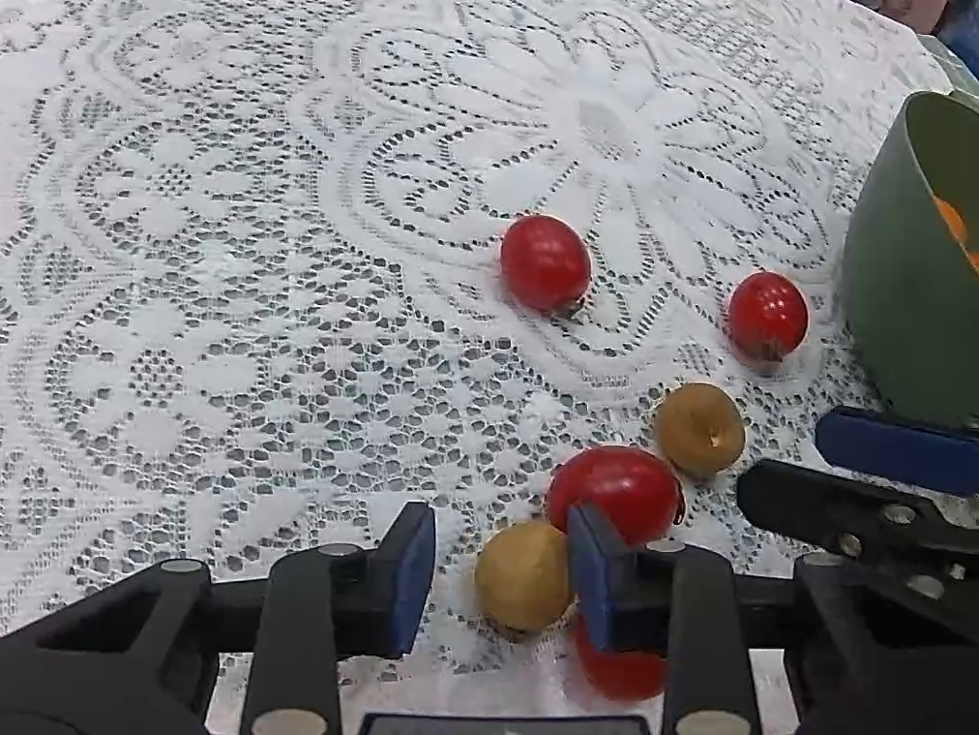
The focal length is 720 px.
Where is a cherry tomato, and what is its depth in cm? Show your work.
Position in the image: (546, 265)
Edges: (545, 216), (545, 312)
Span in the image = 312 - 216 = 96 px
Actual span: about 3.0 cm
Distance = focal length * actual span / span in the image = 720 * 3.0 / 96 = 22.5 cm
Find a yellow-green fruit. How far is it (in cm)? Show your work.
Position in the image: (524, 563)
Edges: (518, 522), (525, 631)
Span in the image = sqrt((525 - 518)^2 + (631 - 522)^2) = 109 px
Actual span: about 2.6 cm
Distance = focal length * actual span / span in the image = 720 * 2.6 / 109 = 17.2 cm
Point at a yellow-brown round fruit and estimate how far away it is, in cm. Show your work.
Position in the image: (701, 432)
Edges: (676, 390), (723, 469)
Span in the image = sqrt((723 - 676)^2 + (469 - 390)^2) = 92 px
Actual span: about 2.7 cm
Distance = focal length * actual span / span in the image = 720 * 2.7 / 92 = 21.1 cm
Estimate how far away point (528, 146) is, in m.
0.278
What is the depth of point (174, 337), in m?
0.188
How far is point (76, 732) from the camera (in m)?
0.052
